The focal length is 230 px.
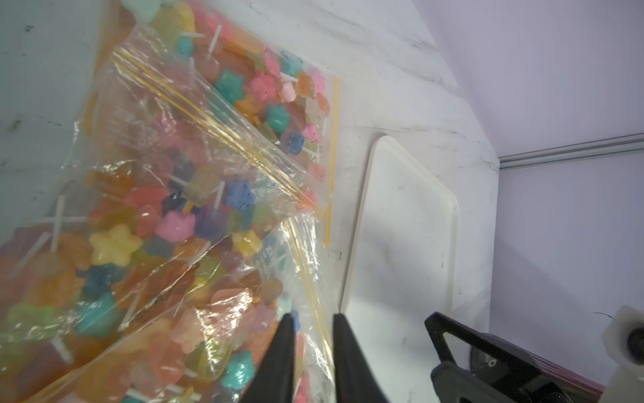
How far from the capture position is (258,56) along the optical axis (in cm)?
19.1

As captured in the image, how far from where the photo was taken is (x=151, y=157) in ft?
0.47

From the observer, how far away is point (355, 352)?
72 millimetres

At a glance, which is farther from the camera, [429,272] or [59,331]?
[429,272]

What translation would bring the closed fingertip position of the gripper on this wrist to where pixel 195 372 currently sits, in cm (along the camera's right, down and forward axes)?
(-7.5, 4.9, 4.3)

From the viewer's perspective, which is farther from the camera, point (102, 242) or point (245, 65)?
point (245, 65)

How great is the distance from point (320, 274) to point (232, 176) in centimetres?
13.1

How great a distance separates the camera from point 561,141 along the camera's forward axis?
598 mm

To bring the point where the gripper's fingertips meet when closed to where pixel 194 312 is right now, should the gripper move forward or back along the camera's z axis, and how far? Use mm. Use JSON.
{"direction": "forward", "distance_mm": 51}

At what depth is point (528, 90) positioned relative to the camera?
503mm

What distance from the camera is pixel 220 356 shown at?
14.9cm

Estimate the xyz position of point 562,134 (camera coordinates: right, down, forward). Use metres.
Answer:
(0.630, -0.154, 0.578)

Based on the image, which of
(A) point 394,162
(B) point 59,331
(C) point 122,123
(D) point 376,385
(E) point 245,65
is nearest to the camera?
(D) point 376,385

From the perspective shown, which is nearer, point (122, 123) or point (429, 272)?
point (122, 123)

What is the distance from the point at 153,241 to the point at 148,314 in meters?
0.04

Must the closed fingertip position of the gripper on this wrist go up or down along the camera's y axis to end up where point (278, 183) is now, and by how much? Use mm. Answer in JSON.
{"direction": "up", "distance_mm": 63}

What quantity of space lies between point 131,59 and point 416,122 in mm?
378

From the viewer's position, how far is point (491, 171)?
64.9 centimetres

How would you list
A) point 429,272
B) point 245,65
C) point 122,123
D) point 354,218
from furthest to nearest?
point 429,272, point 354,218, point 245,65, point 122,123

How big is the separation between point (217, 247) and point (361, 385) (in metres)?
0.13

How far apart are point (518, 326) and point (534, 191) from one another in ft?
1.15

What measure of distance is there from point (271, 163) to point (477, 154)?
0.60 m

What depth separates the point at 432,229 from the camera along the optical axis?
1.303 feet

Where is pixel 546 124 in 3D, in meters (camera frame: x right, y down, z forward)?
(0.578, -0.174, 0.567)

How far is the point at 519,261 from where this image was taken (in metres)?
0.61

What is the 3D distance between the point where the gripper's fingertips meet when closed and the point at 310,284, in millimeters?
138

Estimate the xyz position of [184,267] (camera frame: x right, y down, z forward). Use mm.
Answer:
(-89, 43, 151)
